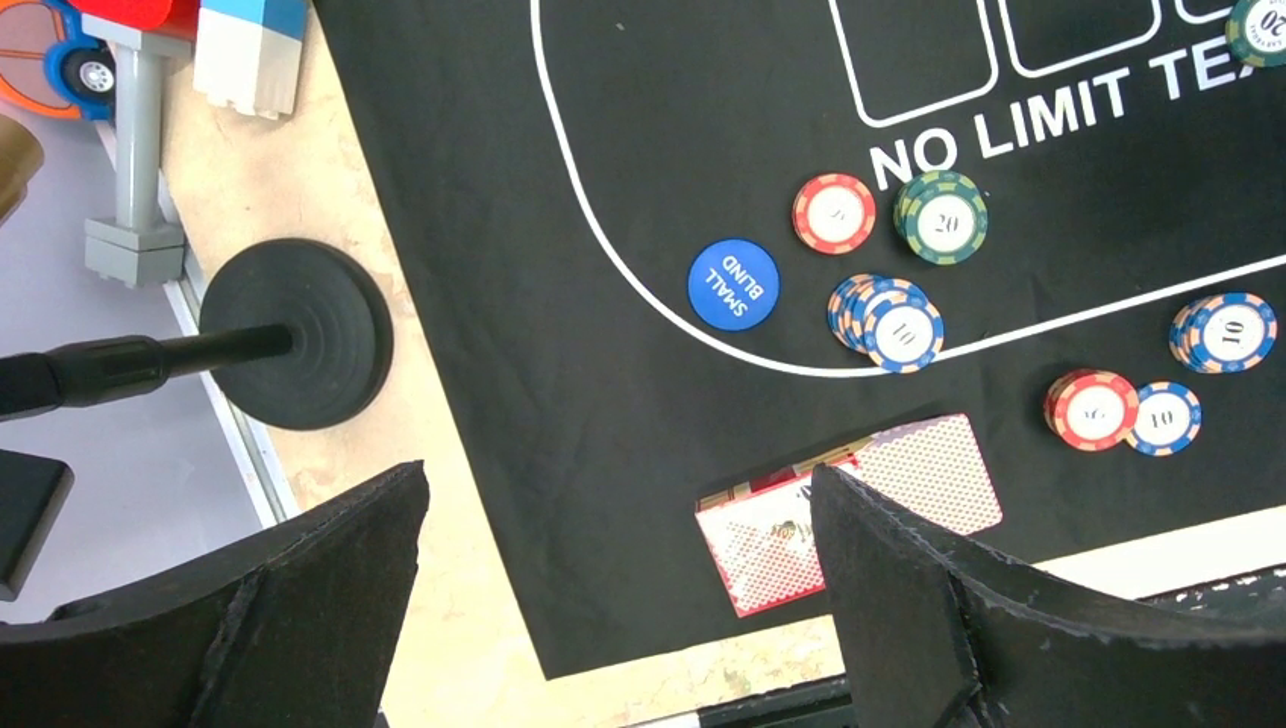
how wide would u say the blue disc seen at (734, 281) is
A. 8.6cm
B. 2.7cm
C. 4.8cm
C.
